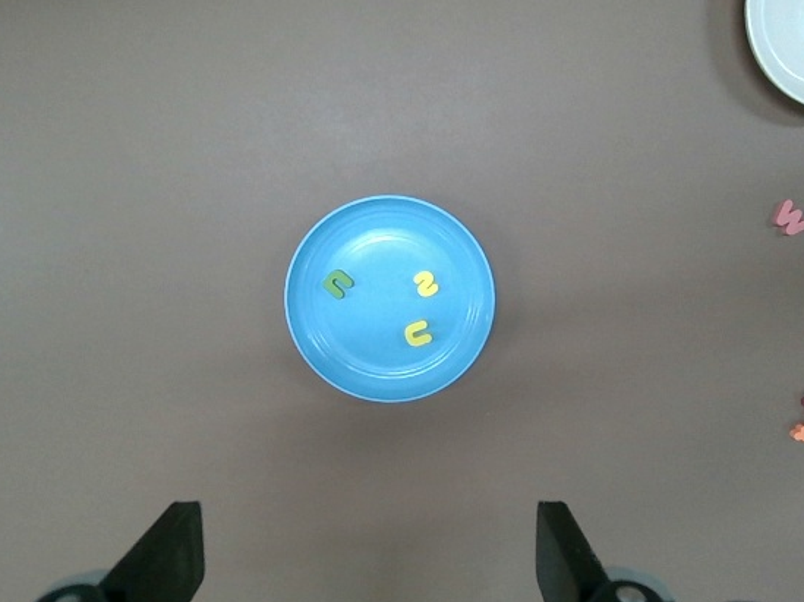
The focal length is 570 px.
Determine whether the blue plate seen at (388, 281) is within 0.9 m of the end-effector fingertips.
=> yes
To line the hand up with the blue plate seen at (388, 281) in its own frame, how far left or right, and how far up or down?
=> left by 0.008 m / up by 0.045 m
